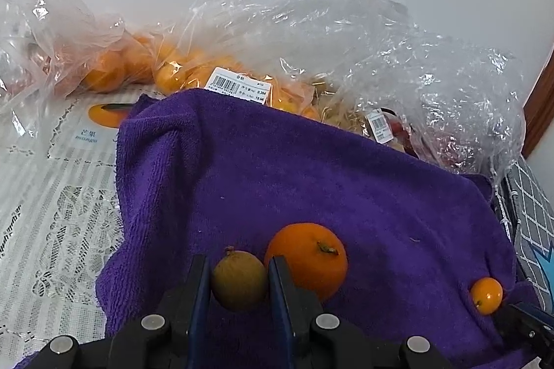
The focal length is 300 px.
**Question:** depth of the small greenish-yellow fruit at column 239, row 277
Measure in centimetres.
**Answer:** 10.7 centimetres

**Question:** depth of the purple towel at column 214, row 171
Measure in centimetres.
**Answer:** 20.7 centimetres

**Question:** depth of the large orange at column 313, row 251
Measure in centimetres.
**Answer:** 13.5 centimetres

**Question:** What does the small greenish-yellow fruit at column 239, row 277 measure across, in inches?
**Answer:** 0.9 inches

